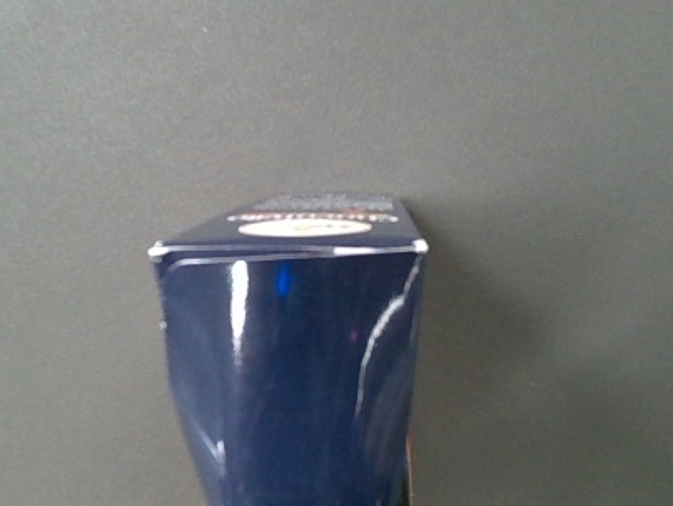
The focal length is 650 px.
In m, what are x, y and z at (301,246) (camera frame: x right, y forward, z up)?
(-0.005, 0.095, 0.001)

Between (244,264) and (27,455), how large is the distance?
18.5 centimetres

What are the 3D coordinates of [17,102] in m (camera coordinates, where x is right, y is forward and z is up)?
(-0.104, 0.217, 0.049)

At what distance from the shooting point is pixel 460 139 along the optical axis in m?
0.212

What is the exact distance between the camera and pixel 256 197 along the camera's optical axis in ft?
0.713

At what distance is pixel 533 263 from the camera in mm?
216

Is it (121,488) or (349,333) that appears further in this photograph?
(121,488)

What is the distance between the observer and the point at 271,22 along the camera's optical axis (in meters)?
0.210

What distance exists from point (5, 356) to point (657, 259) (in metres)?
0.227

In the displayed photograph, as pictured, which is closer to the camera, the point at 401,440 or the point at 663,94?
the point at 401,440

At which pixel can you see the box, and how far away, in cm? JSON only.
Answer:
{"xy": [296, 419], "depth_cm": 9.5}

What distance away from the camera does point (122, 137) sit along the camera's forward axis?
0.711 feet

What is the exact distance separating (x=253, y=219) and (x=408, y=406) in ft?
0.186

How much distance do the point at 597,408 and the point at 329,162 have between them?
0.415 ft

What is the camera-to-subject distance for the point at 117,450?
0.232 m

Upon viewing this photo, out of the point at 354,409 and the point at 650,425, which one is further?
the point at 650,425

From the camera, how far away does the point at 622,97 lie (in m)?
0.208

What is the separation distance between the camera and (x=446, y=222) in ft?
0.709
